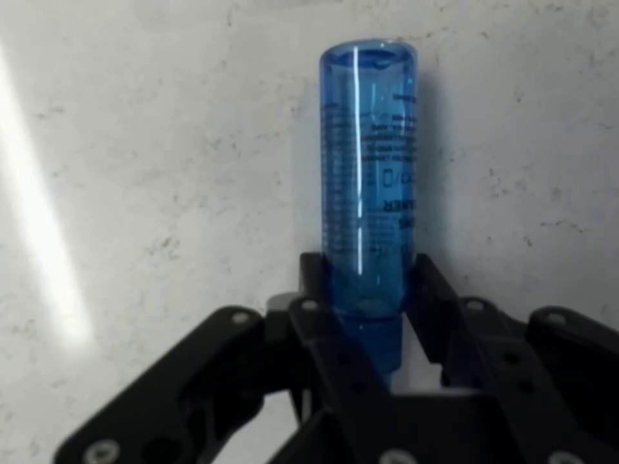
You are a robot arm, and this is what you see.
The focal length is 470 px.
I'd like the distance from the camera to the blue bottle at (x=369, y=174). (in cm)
14.8 cm.
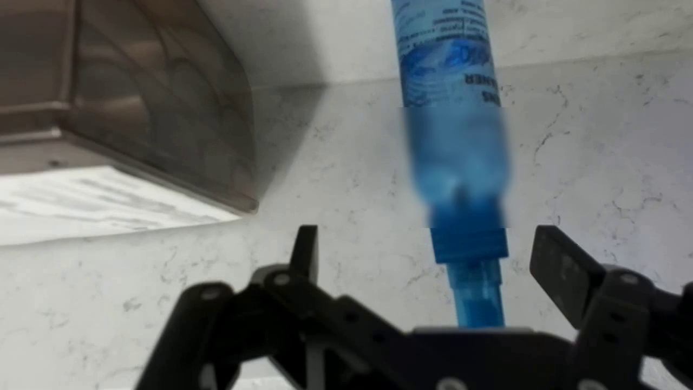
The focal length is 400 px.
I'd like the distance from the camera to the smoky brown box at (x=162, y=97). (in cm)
11.7 cm.
